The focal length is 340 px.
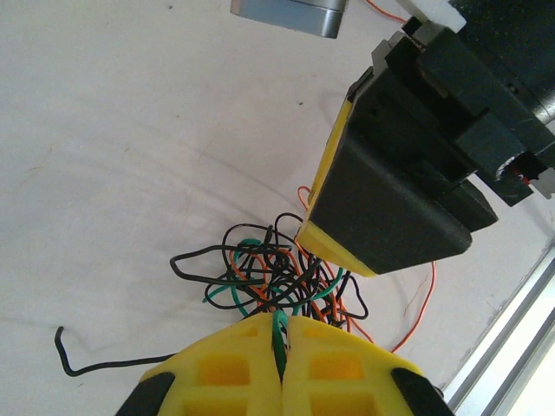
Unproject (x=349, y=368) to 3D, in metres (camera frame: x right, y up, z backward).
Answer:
(0.015, -0.034, -0.072)

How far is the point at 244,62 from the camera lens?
0.249 metres

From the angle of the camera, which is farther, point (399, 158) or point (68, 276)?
point (68, 276)

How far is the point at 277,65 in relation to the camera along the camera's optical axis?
0.841 ft

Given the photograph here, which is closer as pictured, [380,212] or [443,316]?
[380,212]

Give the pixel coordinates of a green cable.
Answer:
(279,334)

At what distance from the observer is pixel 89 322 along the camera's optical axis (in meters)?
0.195

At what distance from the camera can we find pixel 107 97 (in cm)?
21.6

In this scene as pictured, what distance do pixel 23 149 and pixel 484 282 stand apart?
349 millimetres

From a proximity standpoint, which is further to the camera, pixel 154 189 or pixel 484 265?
pixel 484 265

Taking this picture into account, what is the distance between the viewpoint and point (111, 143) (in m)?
0.213

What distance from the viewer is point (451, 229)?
11.1cm

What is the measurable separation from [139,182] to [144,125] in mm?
38

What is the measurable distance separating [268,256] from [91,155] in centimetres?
12.8

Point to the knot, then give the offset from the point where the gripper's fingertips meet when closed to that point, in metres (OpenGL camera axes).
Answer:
[277, 269], offset (-0.002, -0.006, -0.134)

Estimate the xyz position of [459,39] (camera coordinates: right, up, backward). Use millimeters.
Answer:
(42, 39, -78)

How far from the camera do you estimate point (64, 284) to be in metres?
0.194

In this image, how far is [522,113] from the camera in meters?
0.082

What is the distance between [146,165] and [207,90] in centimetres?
6.8
